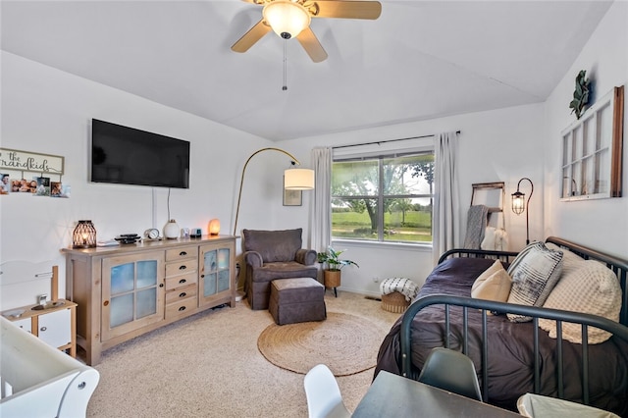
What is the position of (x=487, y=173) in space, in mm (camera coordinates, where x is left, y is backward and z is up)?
(-2106, -3424, 435)

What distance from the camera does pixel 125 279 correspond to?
250 centimetres

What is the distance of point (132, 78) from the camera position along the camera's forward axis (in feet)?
9.11

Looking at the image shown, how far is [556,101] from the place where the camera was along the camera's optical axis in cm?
275

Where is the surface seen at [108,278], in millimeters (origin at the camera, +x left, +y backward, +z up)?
(1724, -2361, -580)

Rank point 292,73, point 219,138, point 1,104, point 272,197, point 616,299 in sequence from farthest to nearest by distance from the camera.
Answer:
point 272,197 > point 219,138 > point 292,73 > point 1,104 > point 616,299

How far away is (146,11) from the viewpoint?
215cm

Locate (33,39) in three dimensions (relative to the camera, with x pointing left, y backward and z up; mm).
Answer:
(2170, -2182, 1311)

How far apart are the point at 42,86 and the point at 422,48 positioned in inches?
132

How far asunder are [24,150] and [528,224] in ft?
16.2

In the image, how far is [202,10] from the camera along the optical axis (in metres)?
2.20

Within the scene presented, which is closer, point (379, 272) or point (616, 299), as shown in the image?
point (616, 299)

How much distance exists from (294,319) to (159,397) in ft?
4.76

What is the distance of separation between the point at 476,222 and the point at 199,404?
10.5ft

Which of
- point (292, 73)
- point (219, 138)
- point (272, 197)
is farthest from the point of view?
point (272, 197)

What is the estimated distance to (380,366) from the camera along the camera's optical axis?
4.94ft

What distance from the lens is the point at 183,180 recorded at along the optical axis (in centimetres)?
349

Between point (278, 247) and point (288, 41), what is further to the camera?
point (278, 247)

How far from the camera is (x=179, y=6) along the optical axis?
215 cm

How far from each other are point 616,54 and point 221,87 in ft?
10.7

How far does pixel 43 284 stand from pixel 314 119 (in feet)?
11.3

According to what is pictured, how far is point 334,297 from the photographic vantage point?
4.04m
